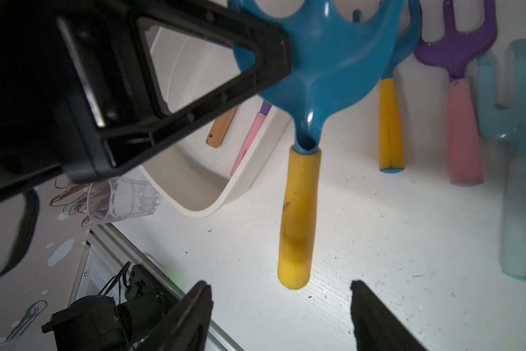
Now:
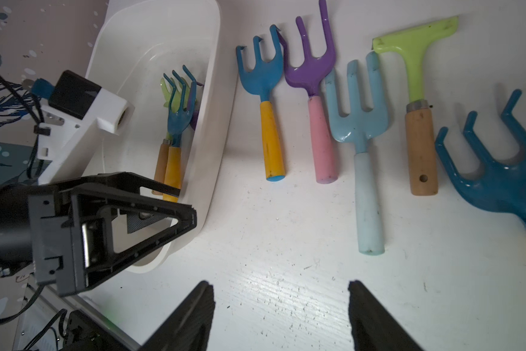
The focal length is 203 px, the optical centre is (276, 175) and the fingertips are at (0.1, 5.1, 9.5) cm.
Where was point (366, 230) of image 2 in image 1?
out of view
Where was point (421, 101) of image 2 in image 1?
out of view
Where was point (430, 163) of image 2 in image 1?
out of view
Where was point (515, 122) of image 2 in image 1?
out of view
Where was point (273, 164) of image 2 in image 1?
[395, 154]
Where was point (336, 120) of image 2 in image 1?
[489, 112]
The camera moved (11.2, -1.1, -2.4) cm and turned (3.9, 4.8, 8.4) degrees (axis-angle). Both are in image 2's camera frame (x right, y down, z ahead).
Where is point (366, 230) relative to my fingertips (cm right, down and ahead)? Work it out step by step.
Same point in image 1: out of view, so can't triangulate
Depth by eye ≈ 21.3 cm
Right of the camera ≈ 9.5 cm
Down from the camera ≈ 5.4 cm
Offset = (right, down, depth) − fingertips = (9.5, 5.4, 21.3) − (0.1, 5.1, 9.5) = (9.4, 0.3, 11.8) cm
Would closing now pinch that exact spot? no
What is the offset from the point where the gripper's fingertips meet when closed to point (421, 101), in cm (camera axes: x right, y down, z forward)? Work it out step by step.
Same point in image 1: out of view, so can't triangulate
Depth by eye ≈ 20.4 cm
Right of the camera ≈ 14.7 cm
Down from the camera ≈ -6.9 cm
Offset = (right, down, depth) − fingertips = (14.7, -6.9, 20.4) − (0.1, 5.1, 9.5) = (14.6, -12.0, 10.9) cm
Would closing now pinch that exact spot? no
